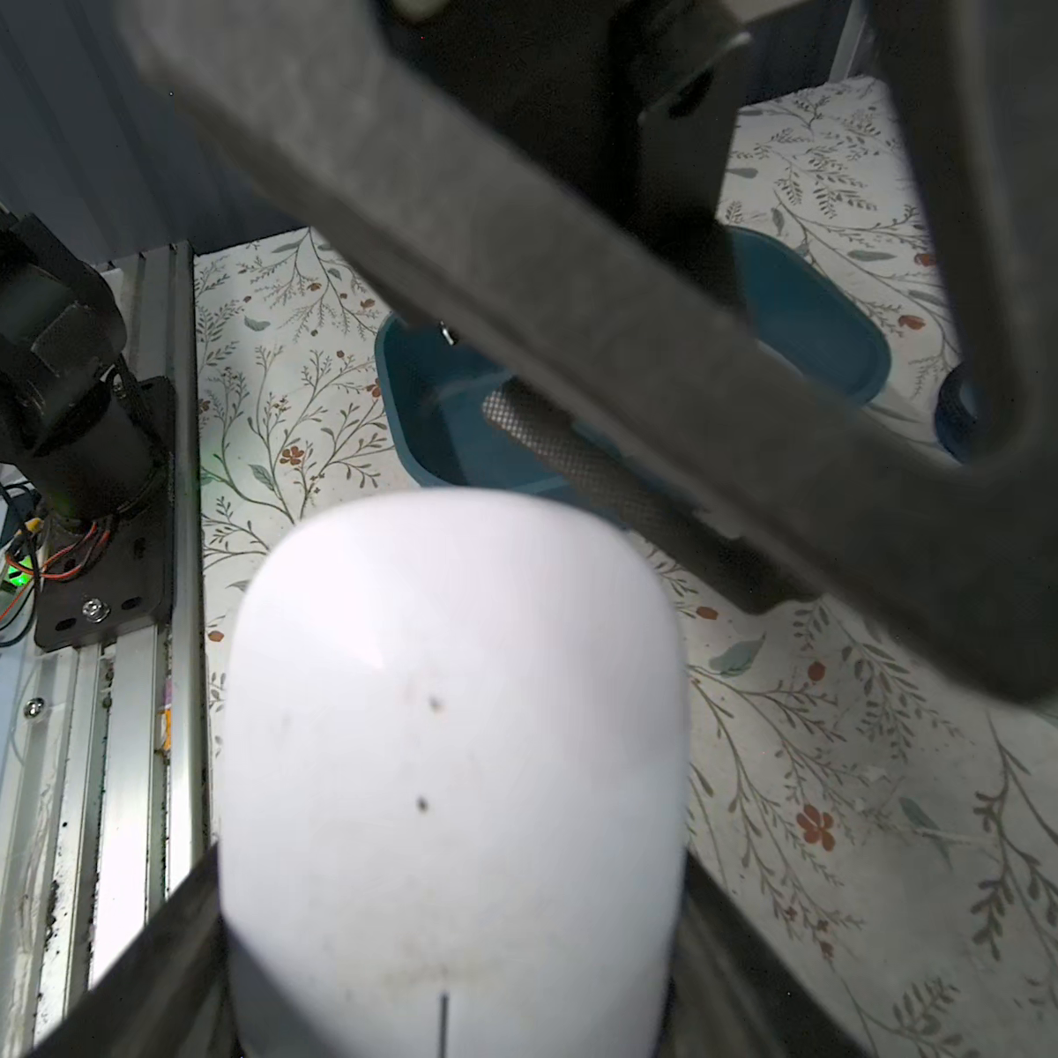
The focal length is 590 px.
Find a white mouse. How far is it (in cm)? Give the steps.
Location: (451, 773)
Edge pixels: (216, 773), (688, 773)
Size in pixels = 688 − 216 = 472 px
Physical size ≈ 5.6 cm
Distance = focal length × physical size ÷ size in pixels = 590 × 5.6 ÷ 472 = 7.0 cm
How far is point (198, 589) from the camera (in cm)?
33.5
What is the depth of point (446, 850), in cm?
6.3
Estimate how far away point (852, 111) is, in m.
0.579
